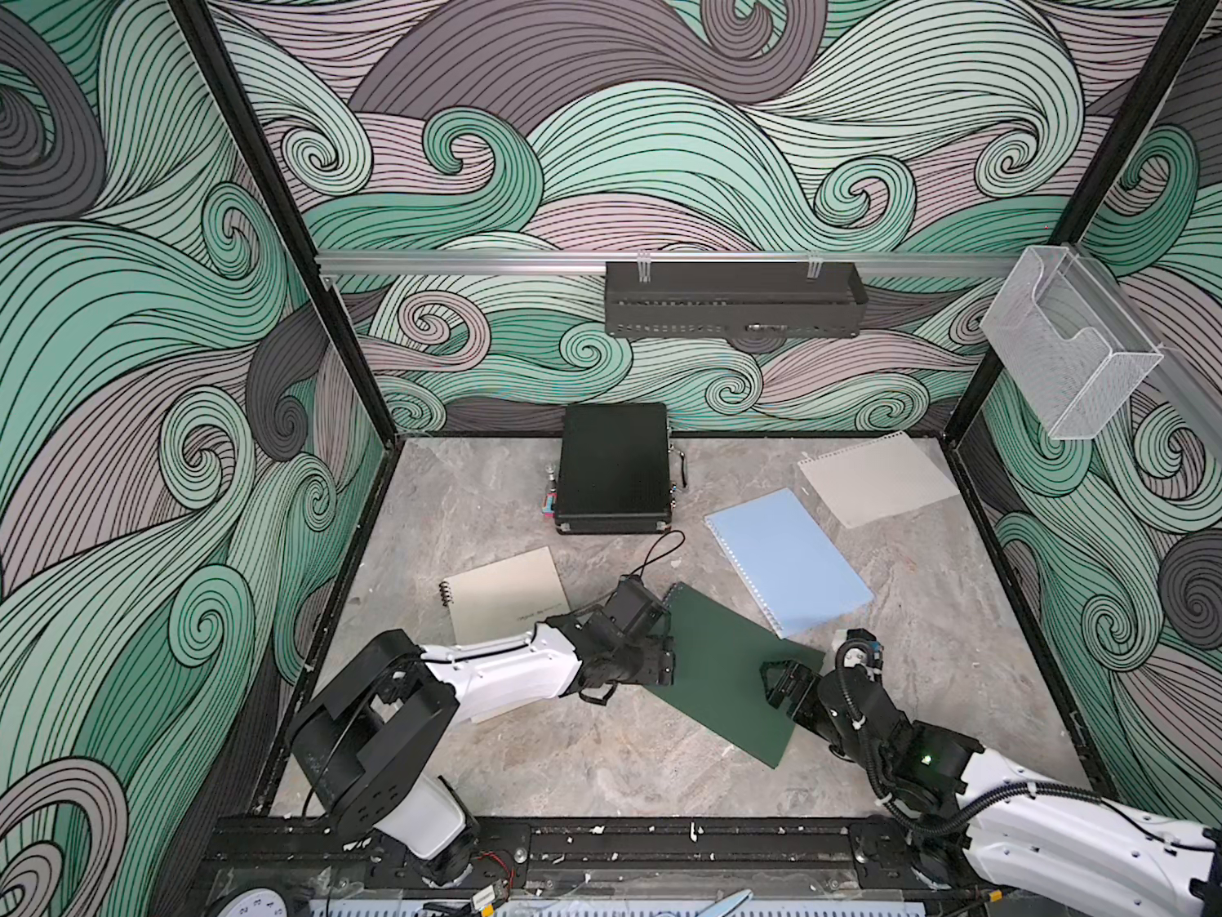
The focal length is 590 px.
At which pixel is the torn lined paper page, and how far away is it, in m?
(870, 481), 1.165 m
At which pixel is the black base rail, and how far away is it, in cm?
(874, 843), 75.2 cm
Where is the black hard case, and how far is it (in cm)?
(616, 458), 114.1 cm
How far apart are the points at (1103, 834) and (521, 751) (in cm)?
65.9
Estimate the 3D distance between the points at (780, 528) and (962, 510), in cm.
35.0
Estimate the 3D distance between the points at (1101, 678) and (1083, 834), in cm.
49.9
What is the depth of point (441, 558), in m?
1.045
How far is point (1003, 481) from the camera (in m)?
1.117
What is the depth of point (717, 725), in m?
0.861
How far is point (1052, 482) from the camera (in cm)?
99.1
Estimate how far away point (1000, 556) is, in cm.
111.2
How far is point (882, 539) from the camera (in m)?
1.072
